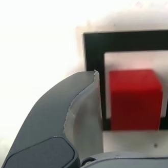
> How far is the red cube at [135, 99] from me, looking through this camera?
Along the camera's viewing axis, the red cube at [135, 99] is 15.7 centimeters out.
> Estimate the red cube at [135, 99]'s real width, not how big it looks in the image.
Side to side, the width of the red cube at [135, 99] is about 4.1 centimeters.
